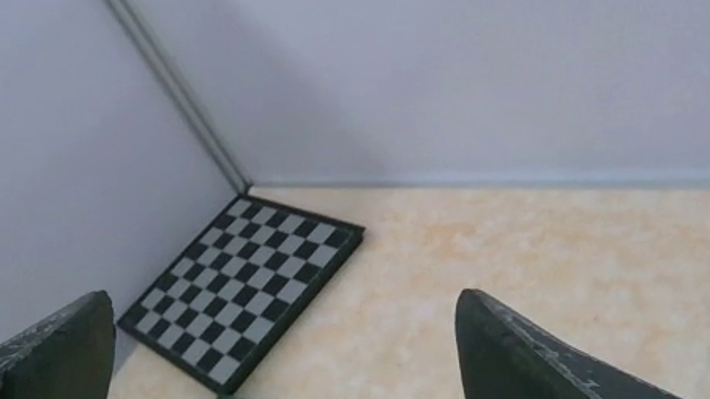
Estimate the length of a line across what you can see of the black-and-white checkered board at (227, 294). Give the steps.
Physical span ≈ 30.8 cm
Endpoints: (172, 360), (299, 210)
Span in pixels = √((299 − 172)² + (360 − 210)²) = 197 px
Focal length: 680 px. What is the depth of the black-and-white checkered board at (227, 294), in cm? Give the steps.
Depth = focal length × physical span / span in pixels = 680 × 30.8 / 197 = 106.3 cm
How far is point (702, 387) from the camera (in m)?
0.64
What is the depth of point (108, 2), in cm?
108.9
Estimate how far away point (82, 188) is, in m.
1.07
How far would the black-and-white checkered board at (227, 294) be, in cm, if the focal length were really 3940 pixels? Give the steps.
Depth = focal length × physical span / span in pixels = 3940 × 30.8 / 197 = 616.0 cm
